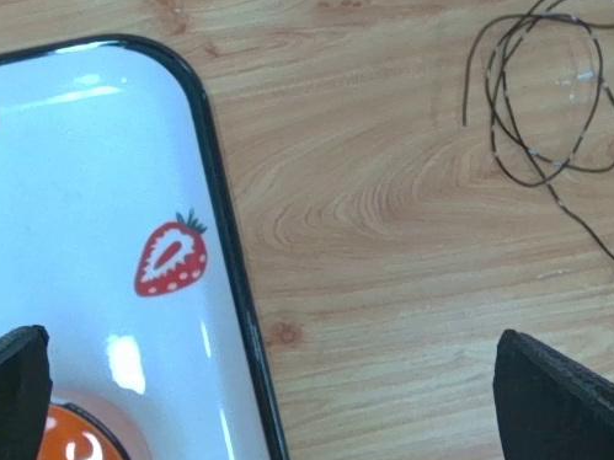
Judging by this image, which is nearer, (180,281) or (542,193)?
(180,281)

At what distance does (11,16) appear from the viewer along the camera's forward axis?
0.384 m

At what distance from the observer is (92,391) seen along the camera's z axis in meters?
0.357

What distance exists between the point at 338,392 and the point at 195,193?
0.114 metres

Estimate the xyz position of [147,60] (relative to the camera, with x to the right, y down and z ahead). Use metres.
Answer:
(-0.075, -0.079, 0.372)

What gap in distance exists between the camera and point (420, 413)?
1.223ft

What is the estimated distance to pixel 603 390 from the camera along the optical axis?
114 mm

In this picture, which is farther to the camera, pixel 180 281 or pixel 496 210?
pixel 496 210

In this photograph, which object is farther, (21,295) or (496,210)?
(496,210)

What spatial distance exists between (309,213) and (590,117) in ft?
0.487

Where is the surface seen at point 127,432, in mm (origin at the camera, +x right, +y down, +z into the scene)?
(-78, 87, 338)

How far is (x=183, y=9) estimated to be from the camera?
1.290ft

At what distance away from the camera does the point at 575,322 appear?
0.386 metres

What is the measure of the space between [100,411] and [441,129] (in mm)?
208

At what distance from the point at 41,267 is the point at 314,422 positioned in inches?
5.71

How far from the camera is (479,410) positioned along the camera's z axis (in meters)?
0.375

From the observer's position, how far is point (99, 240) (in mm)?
367

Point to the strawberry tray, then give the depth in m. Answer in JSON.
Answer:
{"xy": [31, 198], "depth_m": 0.368}
